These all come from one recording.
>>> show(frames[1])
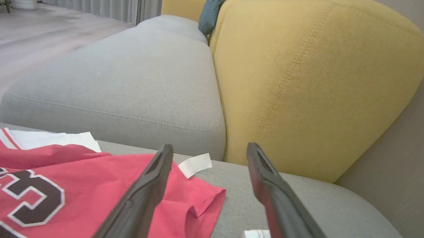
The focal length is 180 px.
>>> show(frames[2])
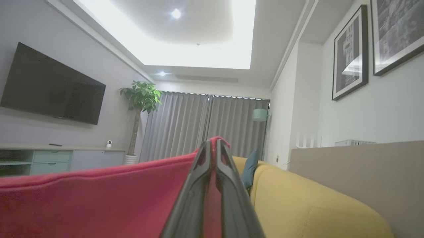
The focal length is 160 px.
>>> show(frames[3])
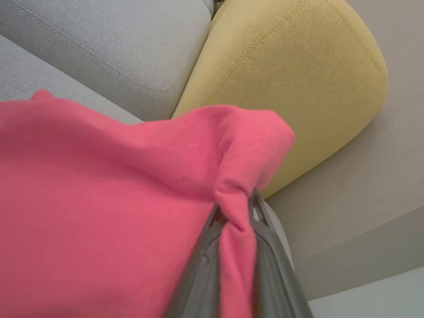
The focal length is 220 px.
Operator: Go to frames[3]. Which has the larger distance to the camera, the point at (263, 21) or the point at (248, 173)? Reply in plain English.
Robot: Between the point at (263, 21) and the point at (248, 173), the greater distance from the camera belongs to the point at (263, 21).
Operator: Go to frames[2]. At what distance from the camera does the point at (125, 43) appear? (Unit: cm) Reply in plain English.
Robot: The point at (125, 43) appears at a camera distance of 285.0 centimetres.
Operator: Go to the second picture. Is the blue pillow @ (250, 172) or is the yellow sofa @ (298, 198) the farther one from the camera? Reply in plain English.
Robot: Looking at the blue pillow @ (250, 172) and the yellow sofa @ (298, 198), the one further back is the blue pillow.
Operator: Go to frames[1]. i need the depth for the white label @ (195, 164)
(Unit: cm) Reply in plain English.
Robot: The estimated depth of the white label @ (195, 164) from the camera is 30.6 centimetres.
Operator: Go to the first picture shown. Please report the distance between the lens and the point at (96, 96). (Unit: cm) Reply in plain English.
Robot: The distance from the camera to the point at (96, 96) comes out to 43.1 centimetres.
